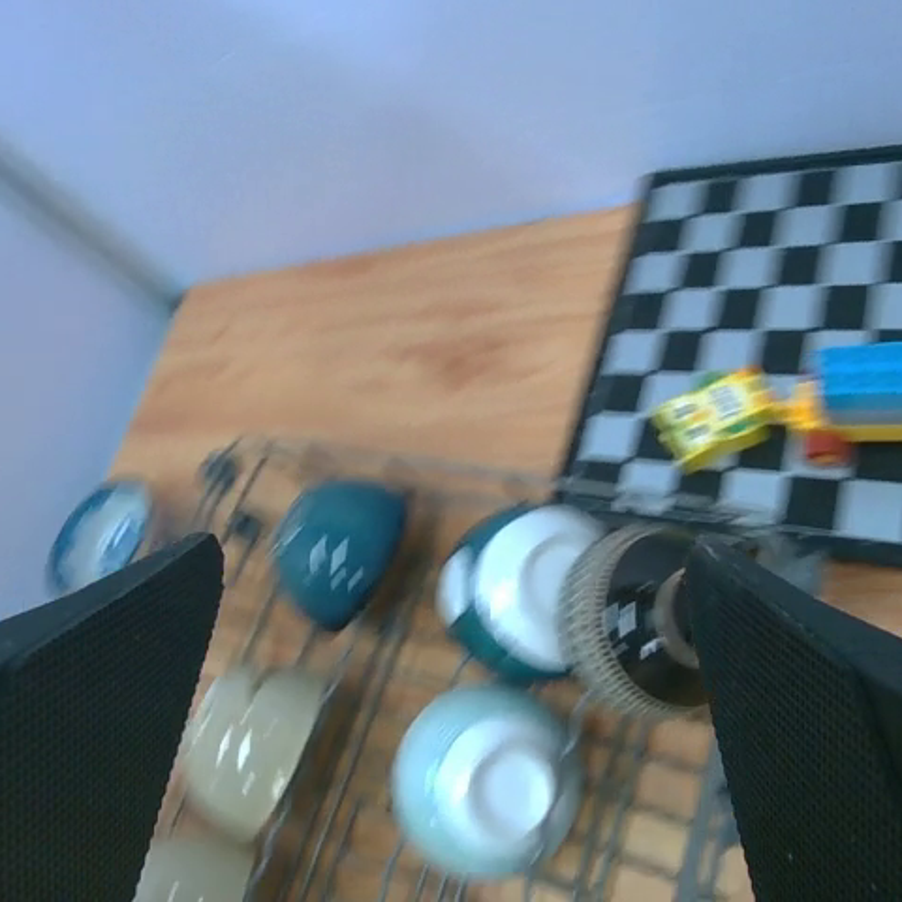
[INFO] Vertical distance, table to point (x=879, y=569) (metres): 0.00
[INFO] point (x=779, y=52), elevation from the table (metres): 0.11
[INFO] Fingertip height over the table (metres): 0.38
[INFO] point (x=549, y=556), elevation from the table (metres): 0.09
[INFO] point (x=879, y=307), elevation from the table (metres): 0.02
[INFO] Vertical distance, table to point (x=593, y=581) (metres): 0.10
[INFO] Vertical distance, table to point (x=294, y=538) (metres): 0.10
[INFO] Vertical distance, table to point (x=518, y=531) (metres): 0.10
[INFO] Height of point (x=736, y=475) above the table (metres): 0.02
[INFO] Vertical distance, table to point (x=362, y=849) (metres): 0.00
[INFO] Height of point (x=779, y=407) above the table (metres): 0.03
